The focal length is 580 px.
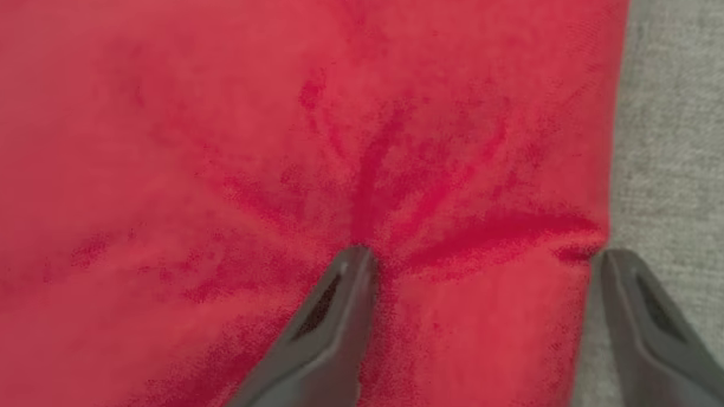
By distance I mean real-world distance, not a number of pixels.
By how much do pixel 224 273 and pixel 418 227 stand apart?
0.04 meters

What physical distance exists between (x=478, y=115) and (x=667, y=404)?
0.06 meters

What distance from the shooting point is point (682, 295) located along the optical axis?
8.7cm

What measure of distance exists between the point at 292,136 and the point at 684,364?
7.7 centimetres

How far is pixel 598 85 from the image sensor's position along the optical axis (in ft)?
0.32

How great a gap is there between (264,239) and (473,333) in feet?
0.14

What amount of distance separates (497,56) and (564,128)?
0.058 feet

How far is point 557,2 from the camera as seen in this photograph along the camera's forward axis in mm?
101

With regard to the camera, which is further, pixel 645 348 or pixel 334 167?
pixel 334 167

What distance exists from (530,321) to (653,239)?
27mm

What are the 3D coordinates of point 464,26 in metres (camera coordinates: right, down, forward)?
(0.018, -0.032, 0.105)

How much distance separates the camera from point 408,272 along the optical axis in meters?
0.10

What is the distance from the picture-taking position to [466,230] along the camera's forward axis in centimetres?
10.0

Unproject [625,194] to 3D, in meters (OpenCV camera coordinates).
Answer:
(0.047, -0.002, 0.100)

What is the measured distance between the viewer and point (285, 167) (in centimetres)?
11.4

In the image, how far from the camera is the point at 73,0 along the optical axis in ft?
0.47

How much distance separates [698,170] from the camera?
0.318 feet

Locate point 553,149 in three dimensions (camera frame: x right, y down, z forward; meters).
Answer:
(0.033, -0.009, 0.097)

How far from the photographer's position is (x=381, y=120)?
0.11 metres

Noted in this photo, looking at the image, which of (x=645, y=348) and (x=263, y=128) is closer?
(x=645, y=348)

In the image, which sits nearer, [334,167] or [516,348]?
[516,348]
